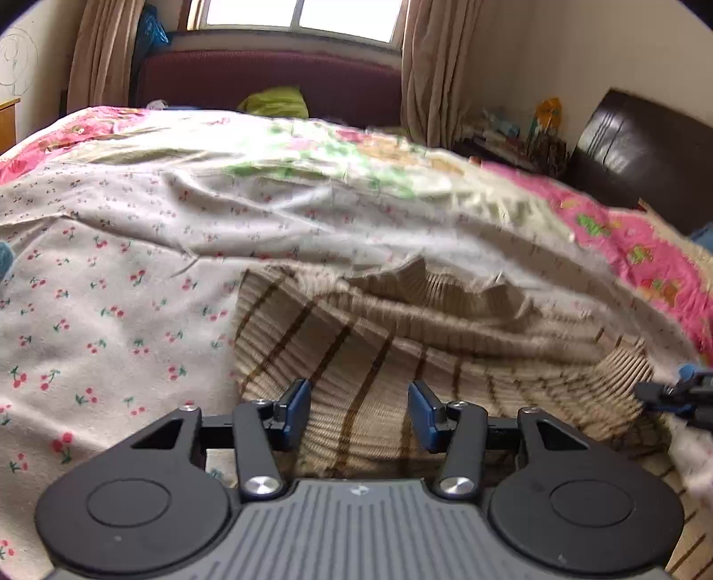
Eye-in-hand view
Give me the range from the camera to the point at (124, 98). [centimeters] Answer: 131 cm
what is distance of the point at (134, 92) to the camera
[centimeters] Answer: 133 cm
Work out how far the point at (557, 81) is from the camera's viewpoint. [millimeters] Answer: 1220 mm
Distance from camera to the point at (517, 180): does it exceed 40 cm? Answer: Yes
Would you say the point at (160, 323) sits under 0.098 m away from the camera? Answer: No
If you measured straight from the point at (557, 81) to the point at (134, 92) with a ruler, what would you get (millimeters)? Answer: 2432 mm
